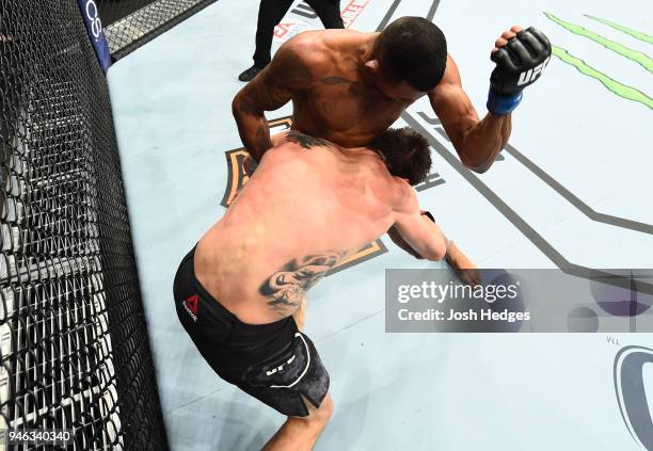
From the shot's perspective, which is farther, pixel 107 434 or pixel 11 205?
pixel 11 205

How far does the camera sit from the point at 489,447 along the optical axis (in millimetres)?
1664

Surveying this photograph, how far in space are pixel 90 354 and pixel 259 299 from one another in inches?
25.8

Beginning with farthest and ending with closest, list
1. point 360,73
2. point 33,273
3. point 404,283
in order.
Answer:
point 404,283 → point 33,273 → point 360,73

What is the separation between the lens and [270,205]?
1227mm

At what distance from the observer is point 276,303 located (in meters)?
1.27

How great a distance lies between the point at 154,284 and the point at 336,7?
6.40ft

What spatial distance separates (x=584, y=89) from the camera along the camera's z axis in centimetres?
310

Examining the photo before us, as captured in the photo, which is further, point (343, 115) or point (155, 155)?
point (155, 155)

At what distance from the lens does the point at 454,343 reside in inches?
76.7

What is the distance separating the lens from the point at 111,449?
1.37 meters

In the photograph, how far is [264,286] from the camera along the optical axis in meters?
1.22

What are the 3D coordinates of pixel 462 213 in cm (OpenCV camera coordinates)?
(67, -6, 242)

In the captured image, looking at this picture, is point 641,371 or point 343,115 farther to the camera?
point 641,371

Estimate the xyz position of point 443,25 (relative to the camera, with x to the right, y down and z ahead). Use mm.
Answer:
(882, -1515, 3732)

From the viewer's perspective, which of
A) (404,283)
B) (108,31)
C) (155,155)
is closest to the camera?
(404,283)

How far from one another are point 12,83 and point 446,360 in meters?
1.83

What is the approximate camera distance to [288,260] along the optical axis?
1.23 m

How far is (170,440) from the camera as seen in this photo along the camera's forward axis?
5.61 feet

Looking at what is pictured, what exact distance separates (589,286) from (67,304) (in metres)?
2.02

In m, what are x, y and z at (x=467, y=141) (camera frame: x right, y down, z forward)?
(0.38, -0.22, 1.32)

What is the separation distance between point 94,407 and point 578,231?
2.10 meters

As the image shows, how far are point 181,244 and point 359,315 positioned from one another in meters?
0.92
